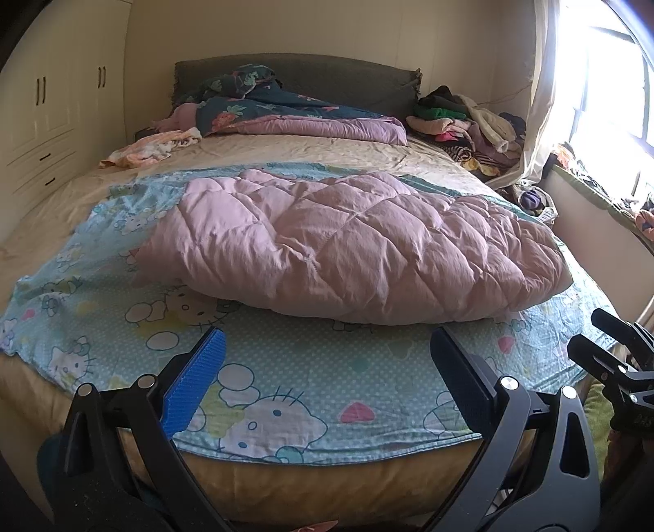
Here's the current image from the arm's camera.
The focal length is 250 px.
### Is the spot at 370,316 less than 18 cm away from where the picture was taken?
no

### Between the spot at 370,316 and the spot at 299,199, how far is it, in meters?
I'd say 0.152 m.

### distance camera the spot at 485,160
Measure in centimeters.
Around 155.4 cm.

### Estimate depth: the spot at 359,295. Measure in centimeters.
The spot at 359,295 sits about 21.1 cm away.

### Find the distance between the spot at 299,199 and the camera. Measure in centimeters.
Roughly 28.4 cm from the viewpoint.

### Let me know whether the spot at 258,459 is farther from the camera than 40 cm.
no

